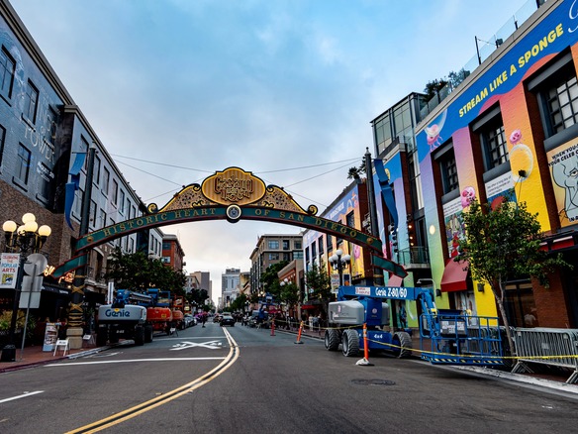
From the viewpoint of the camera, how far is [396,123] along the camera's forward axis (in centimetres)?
3154

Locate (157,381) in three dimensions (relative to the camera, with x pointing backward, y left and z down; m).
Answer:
(-9.03, 3.12, 3.90)

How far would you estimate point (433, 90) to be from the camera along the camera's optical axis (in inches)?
1237

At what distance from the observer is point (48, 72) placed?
28.3 m

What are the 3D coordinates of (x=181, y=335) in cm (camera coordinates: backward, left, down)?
(-3263, 919, 1007)

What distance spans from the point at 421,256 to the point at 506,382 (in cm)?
1664

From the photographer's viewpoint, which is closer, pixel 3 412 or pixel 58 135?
pixel 3 412

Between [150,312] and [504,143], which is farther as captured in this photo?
[150,312]

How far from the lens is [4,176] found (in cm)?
2260

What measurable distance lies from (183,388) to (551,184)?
15.9 m

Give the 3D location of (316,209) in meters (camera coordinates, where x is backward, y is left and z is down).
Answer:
(-22.54, -1.47, -0.42)

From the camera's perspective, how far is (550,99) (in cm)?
1748

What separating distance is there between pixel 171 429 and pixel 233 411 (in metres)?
1.29

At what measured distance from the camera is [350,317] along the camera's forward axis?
16.9 meters

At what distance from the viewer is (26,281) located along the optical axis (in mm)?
13859

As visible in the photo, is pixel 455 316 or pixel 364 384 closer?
pixel 364 384

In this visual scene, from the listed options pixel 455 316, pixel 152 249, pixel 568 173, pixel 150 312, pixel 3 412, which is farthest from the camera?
pixel 152 249

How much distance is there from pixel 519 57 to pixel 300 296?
37418mm

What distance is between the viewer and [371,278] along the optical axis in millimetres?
32297

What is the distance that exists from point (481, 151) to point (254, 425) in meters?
20.0

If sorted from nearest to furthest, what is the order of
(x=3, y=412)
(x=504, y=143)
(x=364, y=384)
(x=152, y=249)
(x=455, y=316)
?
(x=3, y=412) → (x=364, y=384) → (x=455, y=316) → (x=504, y=143) → (x=152, y=249)

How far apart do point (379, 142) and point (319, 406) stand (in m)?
29.7

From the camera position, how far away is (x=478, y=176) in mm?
20994
